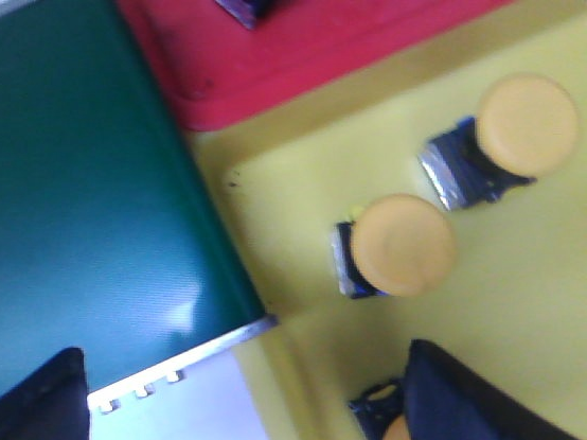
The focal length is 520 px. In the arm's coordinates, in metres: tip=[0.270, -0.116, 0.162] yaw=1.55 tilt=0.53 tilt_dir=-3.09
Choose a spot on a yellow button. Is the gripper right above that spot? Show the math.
Yellow button: pixel (527, 117)
Going straight down, the gripper lands at: (267, 357)
Error right in the picture: about 0.101 m
Error up in the picture: about 0.090 m
Picture right, in the arm's axes = (cos(yaw), sin(yaw)) = (cos(1.55), sin(1.55)) = (0.021, 1.000)
Picture up, in the arm's axes = (-sin(yaw), cos(yaw)) = (-1.000, 0.021)
Move = error right * picture right + error up * picture up = 0.101 * (0.021, 1.000) + 0.090 * (-1.000, 0.021) = (-0.088, 0.103) m
Target = tip + move = (0.270, -0.116) + (-0.088, 0.103) = (0.182, -0.013) m
Length of the move = sqrt((-0.088)^2 + 0.103^2) = 0.135 m
Lined up (within 0.02 m)? 0.135 >= 0.02, so no
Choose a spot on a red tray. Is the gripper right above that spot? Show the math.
Red tray: pixel (220, 71)
Going straight down, the gripper lands at: (267, 357)
Error right in the picture: about -0.021 m
Error up in the picture: about 0.150 m
Picture right, in the arm's axes = (cos(yaw), sin(yaw)) = (cos(1.55), sin(1.55)) = (0.021, 1.000)
Picture up, in the arm's axes = (-sin(yaw), cos(yaw)) = (-1.000, 0.021)
Move = error right * picture right + error up * picture up = -0.021 * (0.021, 1.000) + 0.150 * (-1.000, 0.021) = (-0.150, -0.018) m
Target = tip + move = (0.270, -0.116) + (-0.150, -0.018) = (0.120, -0.134) m
Length of the move = sqrt((-0.150)^2 + (-0.018)^2) = 0.151 m
Lined up (within 0.02 m)? 0.151 >= 0.02, so no
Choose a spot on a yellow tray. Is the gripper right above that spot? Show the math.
Yellow tray: pixel (288, 170)
Going straight down, the gripper lands at: (267, 357)
Error right in the picture: about 0.013 m
Error up in the picture: about 0.095 m
Picture right, in the arm's axes = (cos(yaw), sin(yaw)) = (cos(1.55), sin(1.55)) = (0.021, 1.000)
Picture up, in the arm's axes = (-sin(yaw), cos(yaw)) = (-1.000, 0.021)
Move = error right * picture right + error up * picture up = 0.013 * (0.021, 1.000) + 0.095 * (-1.000, 0.021) = (-0.095, 0.015) m
Target = tip + move = (0.270, -0.116) + (-0.095, 0.015) = (0.175, -0.101) m
Length of the move = sqrt((-0.095)^2 + 0.015^2) = 0.096 m
Lined up (within 0.02 m)? 0.096 >= 0.02, so no
